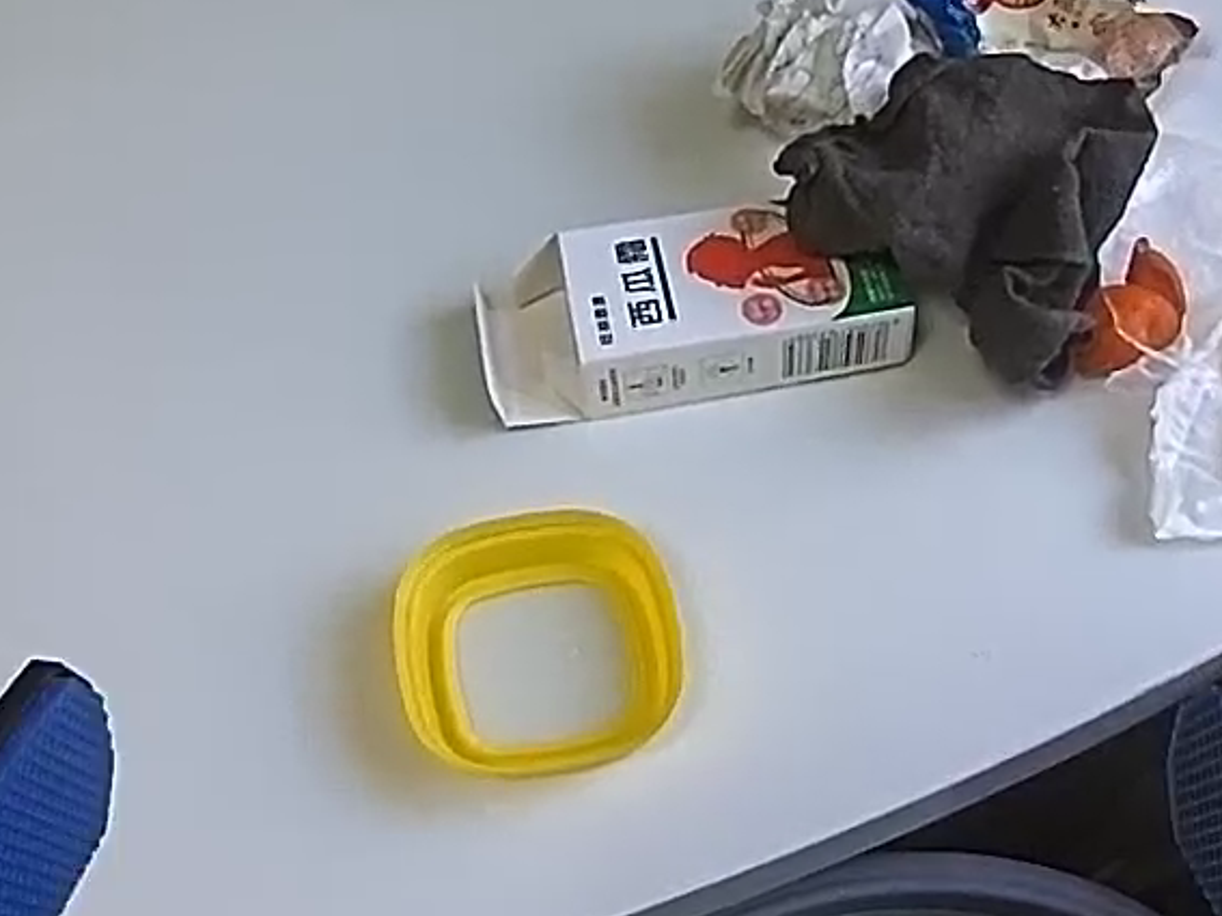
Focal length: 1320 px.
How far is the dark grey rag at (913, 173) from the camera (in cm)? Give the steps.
Physical size ≈ 9.3 cm
Opposite edges: (809, 134), (1102, 244)
Size in pixels = √((1102 - 809)² + (244 - 134)²) = 313 px
Depth = focal length × physical size / size in pixels = 1320 × 9.3 / 313 = 39.2 cm
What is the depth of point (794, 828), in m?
0.308
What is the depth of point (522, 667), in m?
0.337
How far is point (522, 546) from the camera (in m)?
0.349
